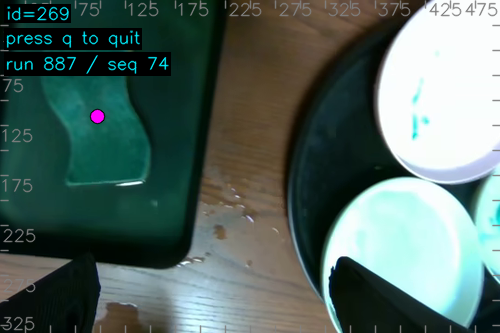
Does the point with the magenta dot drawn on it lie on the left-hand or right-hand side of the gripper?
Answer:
That's left.
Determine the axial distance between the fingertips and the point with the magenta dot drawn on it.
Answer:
17.3 centimeters in the pointing direction.
